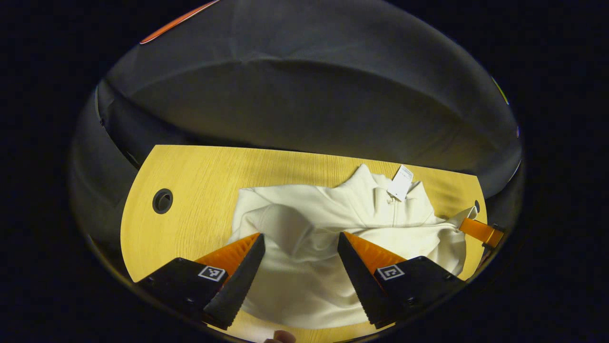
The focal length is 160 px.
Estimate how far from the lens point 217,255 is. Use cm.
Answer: 9.5 cm
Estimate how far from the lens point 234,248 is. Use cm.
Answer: 11.1 cm
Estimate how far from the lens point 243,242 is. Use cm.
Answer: 12.6 cm
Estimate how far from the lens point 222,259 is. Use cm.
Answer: 9.1 cm
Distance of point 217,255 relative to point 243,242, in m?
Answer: 0.034 m
